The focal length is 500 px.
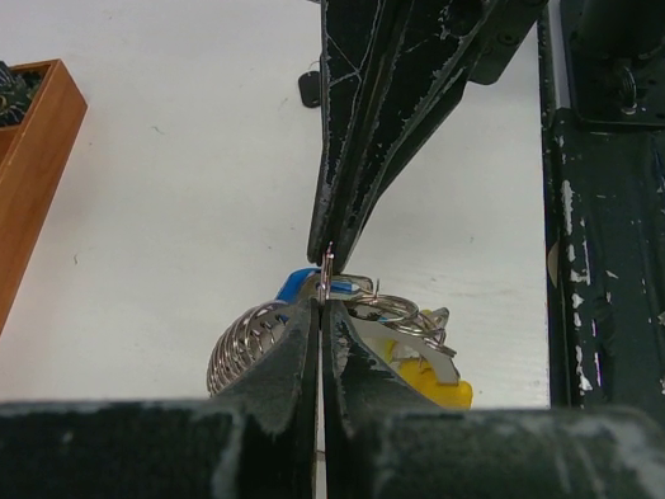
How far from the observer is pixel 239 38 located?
0.493 metres

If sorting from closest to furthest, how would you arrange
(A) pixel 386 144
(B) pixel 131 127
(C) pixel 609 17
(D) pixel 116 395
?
(A) pixel 386 144 → (D) pixel 116 395 → (C) pixel 609 17 → (B) pixel 131 127

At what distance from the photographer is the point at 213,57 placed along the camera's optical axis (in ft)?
1.561

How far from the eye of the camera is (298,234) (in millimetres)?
331

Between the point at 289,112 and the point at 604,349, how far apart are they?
287mm

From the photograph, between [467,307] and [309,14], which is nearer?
[467,307]

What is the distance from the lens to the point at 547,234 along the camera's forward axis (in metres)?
0.309

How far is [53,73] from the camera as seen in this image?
1.314 feet

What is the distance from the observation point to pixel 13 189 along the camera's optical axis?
1.091 feet

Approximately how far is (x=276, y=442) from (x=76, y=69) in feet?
1.819

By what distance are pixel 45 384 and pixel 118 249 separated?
0.322 feet

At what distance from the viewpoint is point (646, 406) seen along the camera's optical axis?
0.238 meters

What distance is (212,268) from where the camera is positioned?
0.321m

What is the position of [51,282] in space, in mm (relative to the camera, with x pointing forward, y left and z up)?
(328, 188, -22)

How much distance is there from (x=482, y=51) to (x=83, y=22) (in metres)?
0.559

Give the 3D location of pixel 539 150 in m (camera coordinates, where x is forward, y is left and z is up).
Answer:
(0.354, -0.149, 0.071)

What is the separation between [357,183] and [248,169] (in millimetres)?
254

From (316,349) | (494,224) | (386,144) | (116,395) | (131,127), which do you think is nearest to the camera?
(316,349)

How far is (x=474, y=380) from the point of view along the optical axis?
258mm

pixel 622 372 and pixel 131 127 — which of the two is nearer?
pixel 622 372

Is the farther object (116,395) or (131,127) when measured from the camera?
(131,127)

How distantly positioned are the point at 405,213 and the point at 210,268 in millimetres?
133

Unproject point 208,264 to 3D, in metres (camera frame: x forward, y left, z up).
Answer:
(0.323, 0.081, -0.010)
